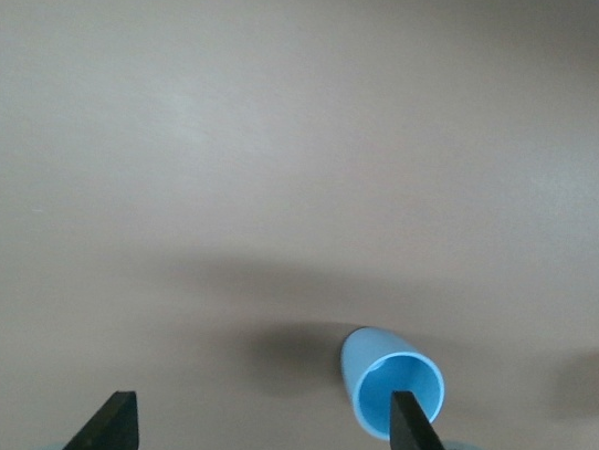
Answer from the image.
In camera coordinates, the point at (126, 58) has a depth of 0.400 meters.
The range from the camera to the point at (560, 7) is 0.446 meters.
The camera depth at the point at (149, 387) is 0.439 meters.
Between the point at (149, 387) and the point at (333, 334), the distance is 0.201 meters.
From the lens, the point at (157, 440) is about 0.447 meters away.
In camera coordinates, the point at (340, 178) has a depth of 0.439 meters.
The distance between the lens and the point at (333, 334) is 0.458 meters.
